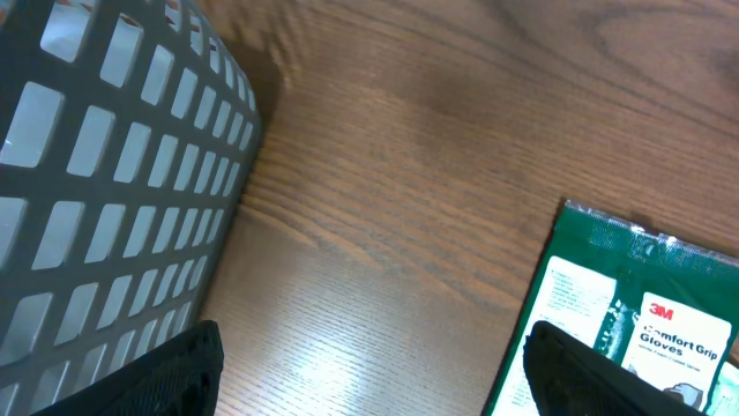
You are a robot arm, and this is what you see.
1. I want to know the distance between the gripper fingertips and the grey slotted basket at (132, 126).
5.3 in
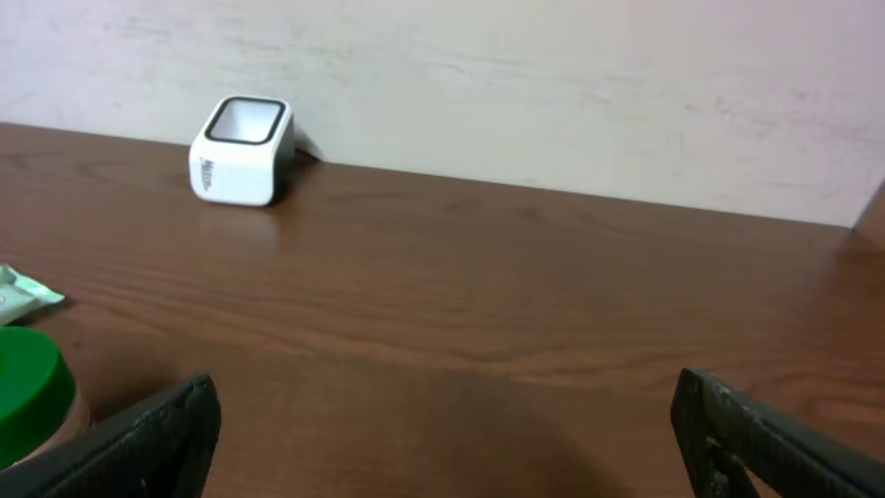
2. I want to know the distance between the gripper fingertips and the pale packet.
14.3 in
